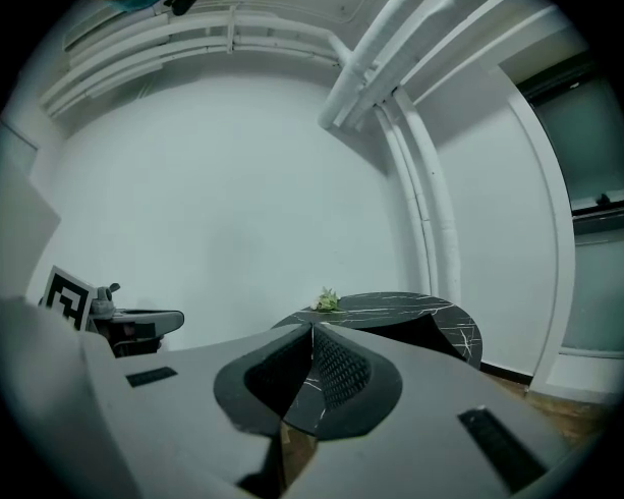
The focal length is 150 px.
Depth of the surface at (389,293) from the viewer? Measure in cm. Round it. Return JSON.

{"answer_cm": 80}

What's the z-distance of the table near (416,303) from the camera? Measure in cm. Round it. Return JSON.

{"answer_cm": 58}

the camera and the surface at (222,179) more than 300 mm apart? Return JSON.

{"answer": true}

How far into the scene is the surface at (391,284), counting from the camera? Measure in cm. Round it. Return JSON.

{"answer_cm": 108}

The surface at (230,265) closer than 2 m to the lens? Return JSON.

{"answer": true}

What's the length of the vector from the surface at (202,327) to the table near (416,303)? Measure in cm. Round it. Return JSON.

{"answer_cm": 106}

